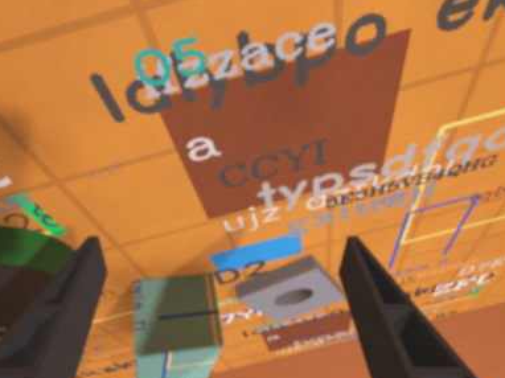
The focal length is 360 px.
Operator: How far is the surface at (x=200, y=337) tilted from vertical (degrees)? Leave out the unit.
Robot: 0
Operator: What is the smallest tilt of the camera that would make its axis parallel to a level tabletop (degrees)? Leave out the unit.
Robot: 36
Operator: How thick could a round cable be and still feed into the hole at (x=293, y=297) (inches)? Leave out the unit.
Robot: 0.9
